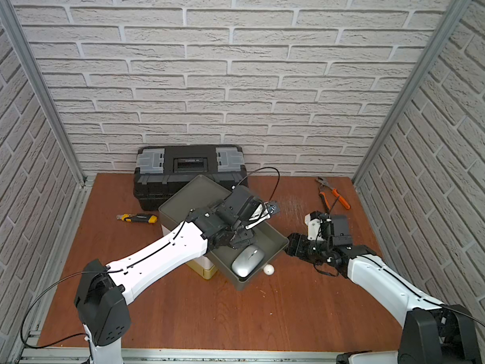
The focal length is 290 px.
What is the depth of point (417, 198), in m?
0.917
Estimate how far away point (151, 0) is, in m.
0.762
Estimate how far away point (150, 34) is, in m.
0.830
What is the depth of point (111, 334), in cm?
47.7
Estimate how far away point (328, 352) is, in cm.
81.5
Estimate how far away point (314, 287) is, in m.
0.936
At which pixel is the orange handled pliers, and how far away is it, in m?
(322, 185), 1.207 m
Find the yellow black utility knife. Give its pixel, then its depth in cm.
(127, 217), 108.5 cm
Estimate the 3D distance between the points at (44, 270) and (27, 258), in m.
0.120
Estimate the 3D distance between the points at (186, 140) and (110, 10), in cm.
47.7
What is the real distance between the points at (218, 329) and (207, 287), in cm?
13.5
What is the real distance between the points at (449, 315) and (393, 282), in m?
0.088
